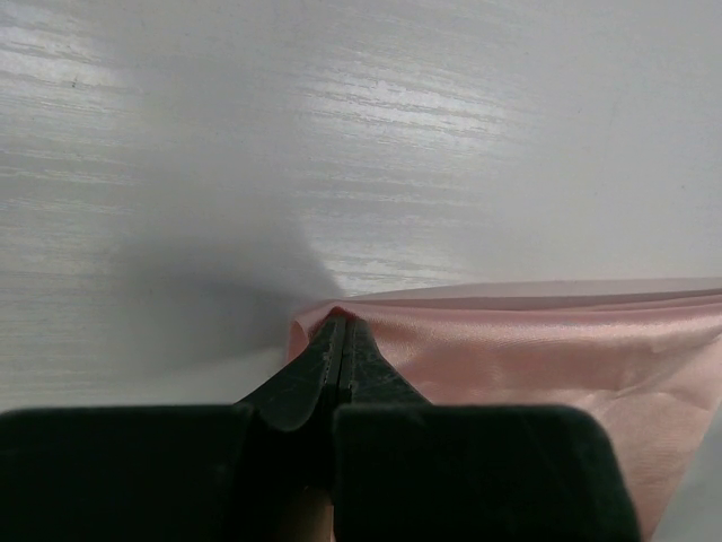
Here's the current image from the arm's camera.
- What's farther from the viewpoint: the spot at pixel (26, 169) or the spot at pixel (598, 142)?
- That would be the spot at pixel (598, 142).
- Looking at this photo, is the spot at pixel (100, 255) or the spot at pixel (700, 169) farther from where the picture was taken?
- The spot at pixel (700, 169) is further away.
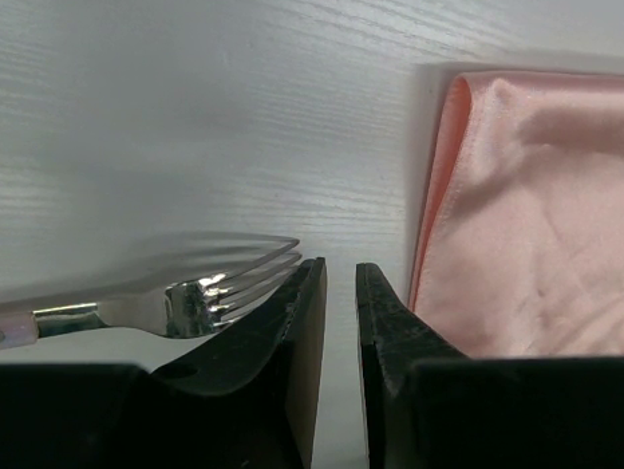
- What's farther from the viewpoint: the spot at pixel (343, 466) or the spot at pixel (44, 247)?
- That would be the spot at pixel (343, 466).
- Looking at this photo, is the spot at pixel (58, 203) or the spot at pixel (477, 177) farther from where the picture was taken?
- The spot at pixel (477, 177) is further away.
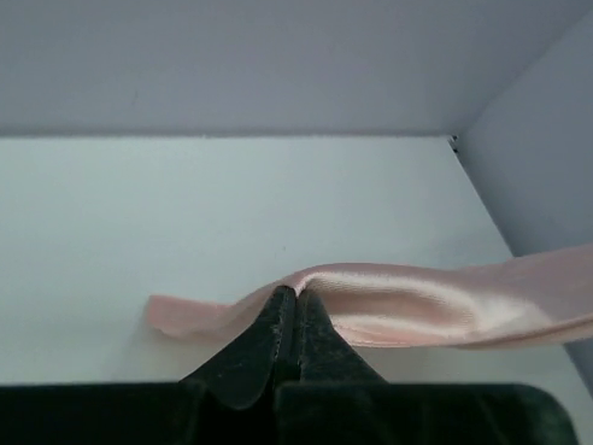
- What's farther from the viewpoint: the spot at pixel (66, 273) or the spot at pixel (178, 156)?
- That would be the spot at pixel (178, 156).
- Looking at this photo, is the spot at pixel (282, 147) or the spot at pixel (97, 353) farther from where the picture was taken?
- The spot at pixel (282, 147) is further away.
